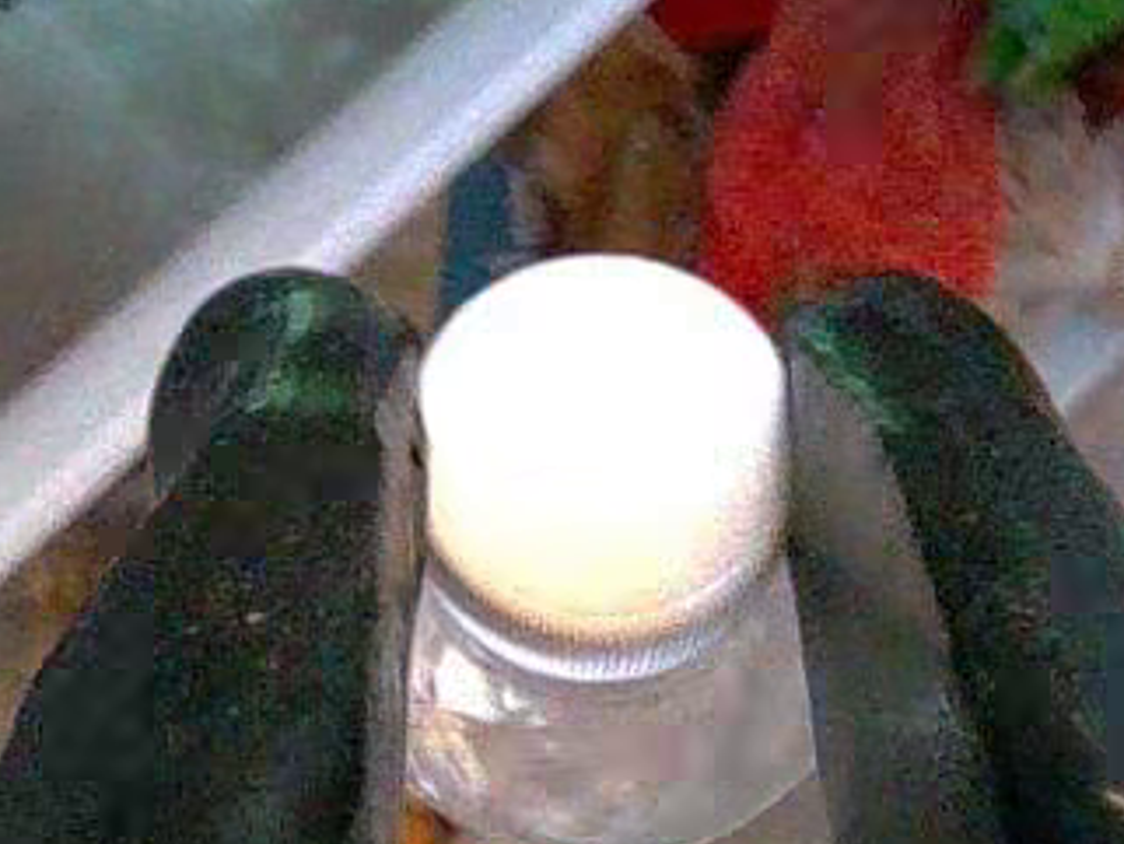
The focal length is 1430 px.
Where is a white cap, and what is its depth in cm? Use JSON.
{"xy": [604, 400], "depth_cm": 9.5}
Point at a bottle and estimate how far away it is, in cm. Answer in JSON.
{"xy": [611, 712], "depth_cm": 10.8}
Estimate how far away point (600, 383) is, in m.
0.096
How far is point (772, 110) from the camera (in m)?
0.396
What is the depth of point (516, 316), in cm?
9.9
